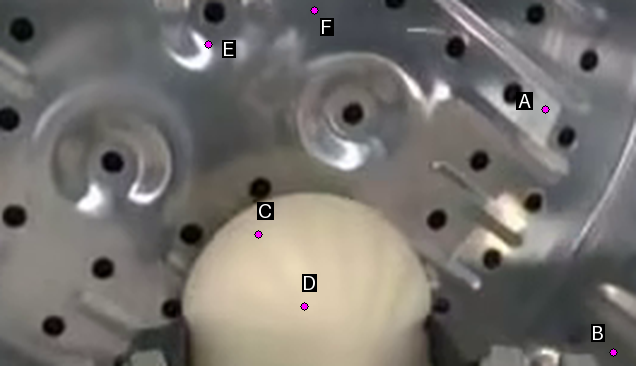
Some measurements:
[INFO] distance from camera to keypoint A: 25 centimeters
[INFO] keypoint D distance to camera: 23 centimeters
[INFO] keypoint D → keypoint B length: 9 centimeters
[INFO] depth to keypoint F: 23 centimeters
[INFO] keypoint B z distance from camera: 23 centimeters
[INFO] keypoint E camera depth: 22 centimeters
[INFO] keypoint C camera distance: 23 centimeters
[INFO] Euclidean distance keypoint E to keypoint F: 3 centimeters
